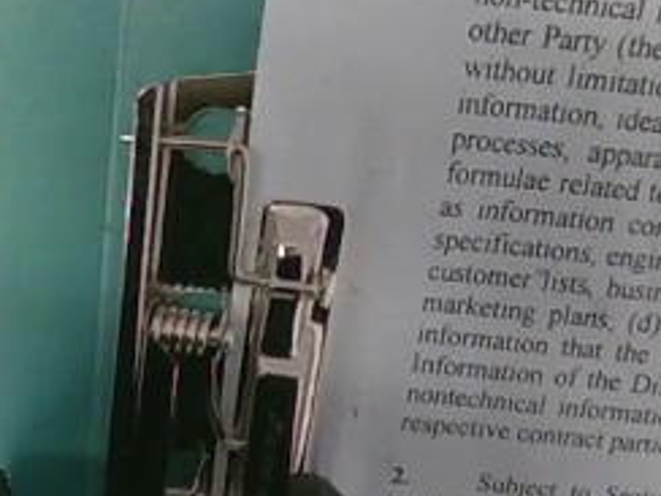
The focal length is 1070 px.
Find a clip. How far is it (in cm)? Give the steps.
Location: (226, 318)
Edges: (111, 410), (308, 424)
Apparent span = √((308 − 111)² + (424 − 410)²) = 197 px
True span ≈ 2.7 cm
Distance = focal length × true span ÷ apparent span = 1070 × 2.7 ÷ 197 = 14.7 cm
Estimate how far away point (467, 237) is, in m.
0.141
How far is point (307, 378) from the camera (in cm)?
14.3
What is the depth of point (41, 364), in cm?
14.6
